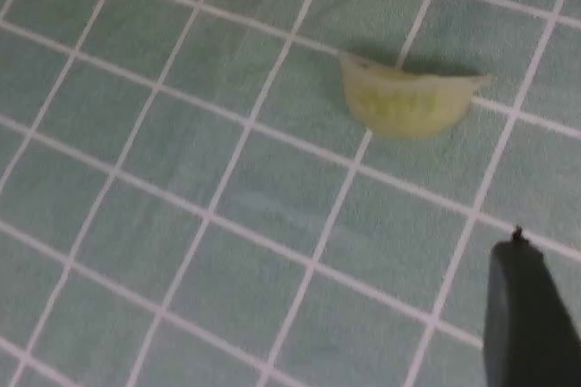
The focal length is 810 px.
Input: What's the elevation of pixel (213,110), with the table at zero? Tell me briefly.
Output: Measured up from the table, pixel (213,110) is at 0.0cm.
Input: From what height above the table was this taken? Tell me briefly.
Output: The camera is 29.7cm above the table.
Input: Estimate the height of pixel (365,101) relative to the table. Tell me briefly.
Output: Pixel (365,101) is 1.7cm above the table.
